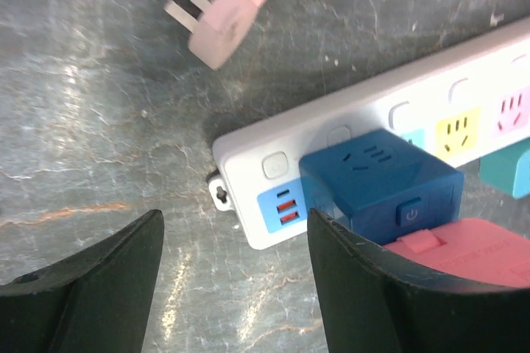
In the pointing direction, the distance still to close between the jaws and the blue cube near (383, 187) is 1 cm.
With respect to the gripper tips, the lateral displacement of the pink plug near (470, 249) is 10 cm to the right.
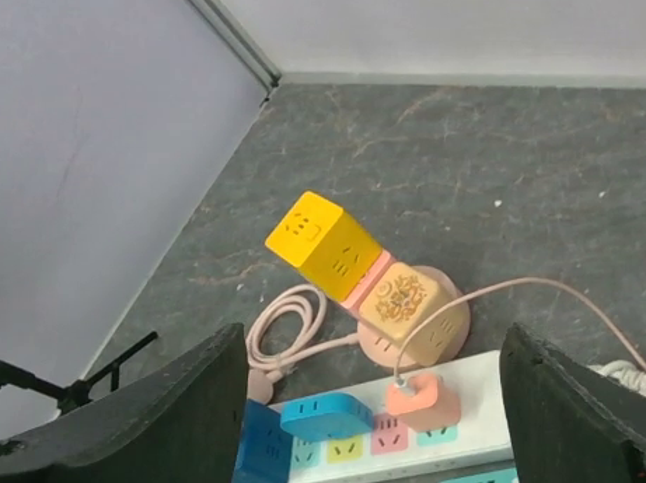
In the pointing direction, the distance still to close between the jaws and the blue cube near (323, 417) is 12 cm.
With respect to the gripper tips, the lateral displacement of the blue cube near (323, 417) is 4 cm to the left.
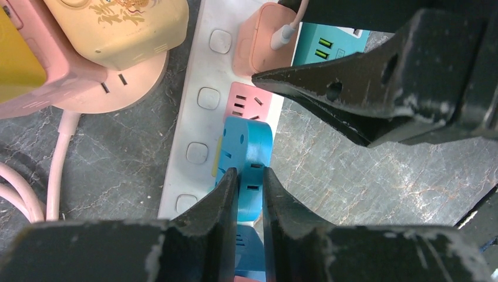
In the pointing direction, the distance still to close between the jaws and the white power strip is 7 cm.
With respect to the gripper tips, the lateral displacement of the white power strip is 3 cm to the left.
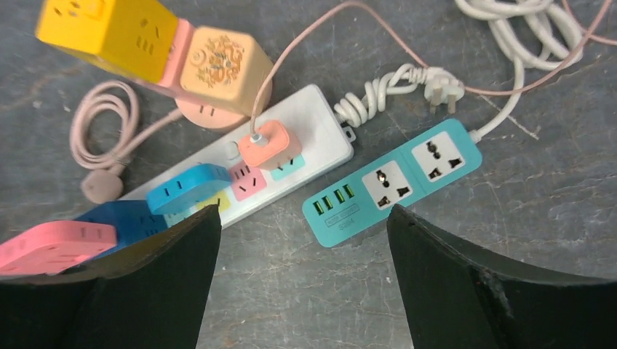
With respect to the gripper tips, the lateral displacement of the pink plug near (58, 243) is 17 cm to the left.
